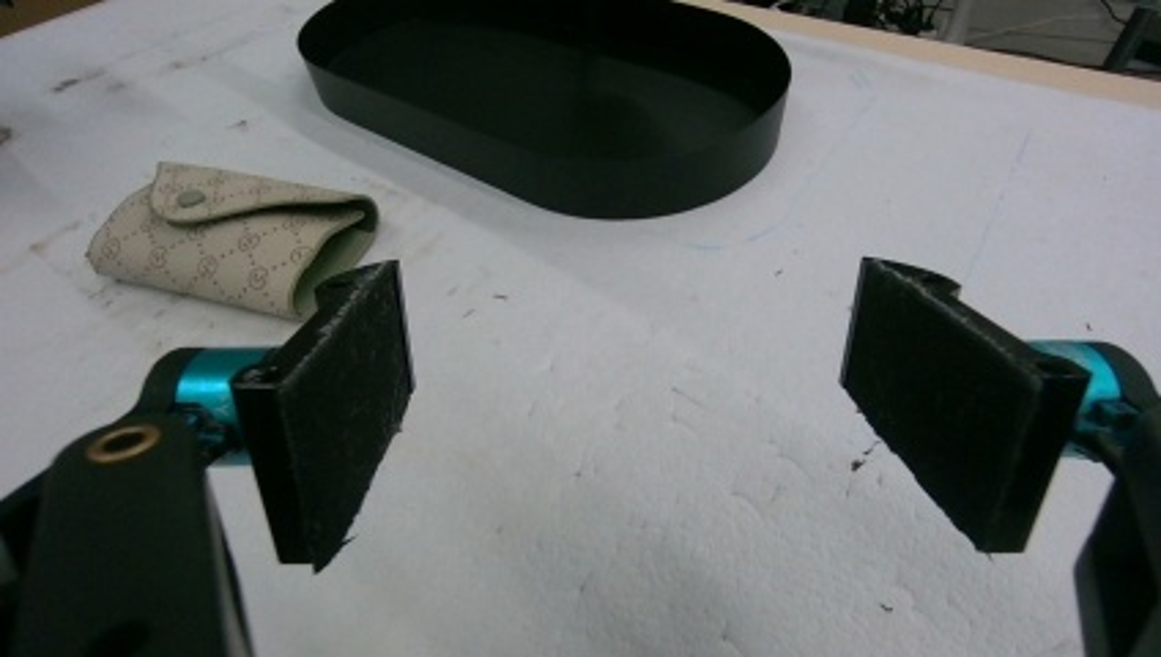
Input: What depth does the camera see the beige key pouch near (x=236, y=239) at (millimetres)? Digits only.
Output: 227
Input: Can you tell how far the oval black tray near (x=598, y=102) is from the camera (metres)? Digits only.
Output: 0.320
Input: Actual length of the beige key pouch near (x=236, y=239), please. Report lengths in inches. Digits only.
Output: 4.0
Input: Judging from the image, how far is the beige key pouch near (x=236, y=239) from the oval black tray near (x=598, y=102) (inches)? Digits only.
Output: 7.5
